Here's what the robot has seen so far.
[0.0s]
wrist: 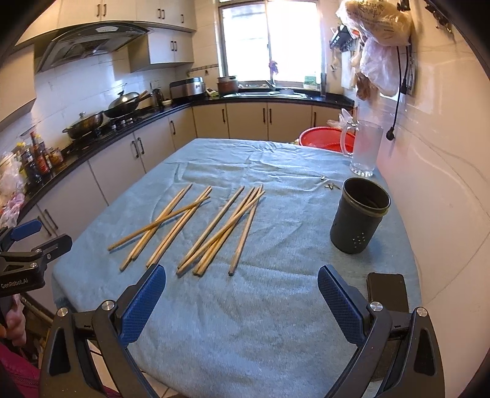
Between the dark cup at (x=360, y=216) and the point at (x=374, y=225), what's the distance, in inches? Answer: 1.3 inches
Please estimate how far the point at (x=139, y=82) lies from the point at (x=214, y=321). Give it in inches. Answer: 85.4 inches
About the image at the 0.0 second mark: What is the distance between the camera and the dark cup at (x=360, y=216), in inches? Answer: 8.7 inches
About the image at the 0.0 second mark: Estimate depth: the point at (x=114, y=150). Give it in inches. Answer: 36.6 inches
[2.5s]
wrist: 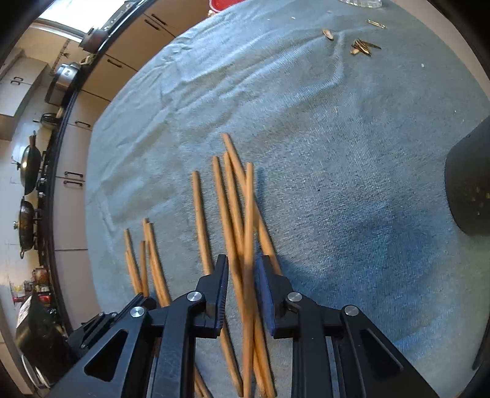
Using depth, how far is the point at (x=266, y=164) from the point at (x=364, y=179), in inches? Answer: 2.9 inches
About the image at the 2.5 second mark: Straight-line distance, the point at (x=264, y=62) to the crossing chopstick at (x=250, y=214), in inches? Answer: 6.0 inches
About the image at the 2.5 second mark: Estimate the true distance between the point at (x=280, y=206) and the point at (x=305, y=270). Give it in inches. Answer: 1.9 inches
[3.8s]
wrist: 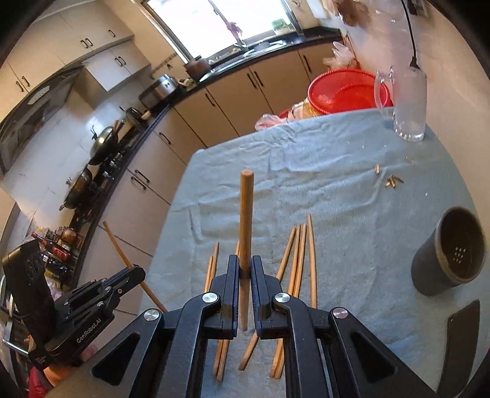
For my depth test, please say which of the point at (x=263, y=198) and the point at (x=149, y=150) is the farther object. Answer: the point at (x=149, y=150)
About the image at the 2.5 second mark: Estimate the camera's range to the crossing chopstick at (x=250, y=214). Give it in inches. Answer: 5.3 inches
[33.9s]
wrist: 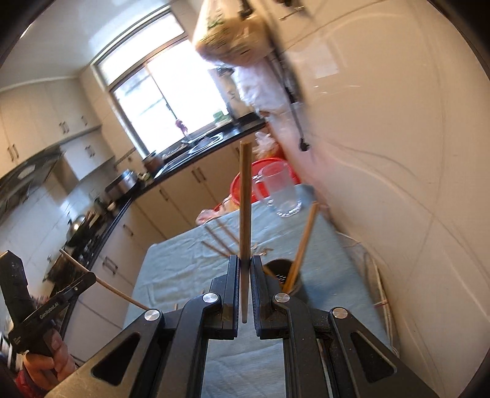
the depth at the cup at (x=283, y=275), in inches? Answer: 13.4 inches
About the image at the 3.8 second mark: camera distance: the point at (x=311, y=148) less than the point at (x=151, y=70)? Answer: yes
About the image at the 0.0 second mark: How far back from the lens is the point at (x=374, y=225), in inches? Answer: 8.8 inches
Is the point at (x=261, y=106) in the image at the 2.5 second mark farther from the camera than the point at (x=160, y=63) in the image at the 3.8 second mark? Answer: no
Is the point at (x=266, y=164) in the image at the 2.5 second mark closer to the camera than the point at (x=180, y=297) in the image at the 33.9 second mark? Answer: yes
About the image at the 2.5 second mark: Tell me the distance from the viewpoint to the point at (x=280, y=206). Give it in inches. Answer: 5.2 inches
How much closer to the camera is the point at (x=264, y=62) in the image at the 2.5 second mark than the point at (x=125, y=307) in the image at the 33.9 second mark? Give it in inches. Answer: 35.7 inches
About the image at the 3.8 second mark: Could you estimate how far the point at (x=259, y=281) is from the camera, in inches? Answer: 3.6 inches
